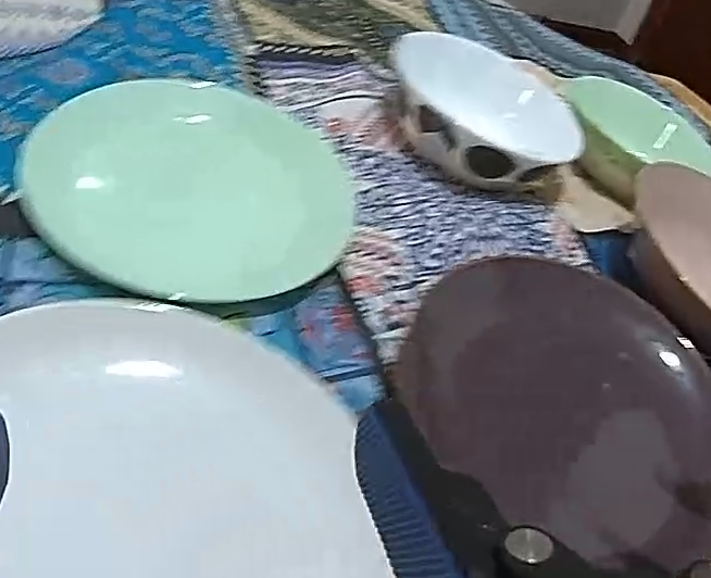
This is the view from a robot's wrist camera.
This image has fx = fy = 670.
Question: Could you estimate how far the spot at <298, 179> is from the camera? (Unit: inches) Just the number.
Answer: 15.2

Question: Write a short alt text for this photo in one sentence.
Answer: Plates and bowls in different colours laid out on patterned fabric.

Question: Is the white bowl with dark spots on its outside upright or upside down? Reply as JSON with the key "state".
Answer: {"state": "upright"}

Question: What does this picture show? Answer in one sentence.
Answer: It shows a close view of several dishes, including green, white and dark purplish-brown plates and a few bowls, resting on colourful patterned cloth, with dark gripper parts near the bottom.

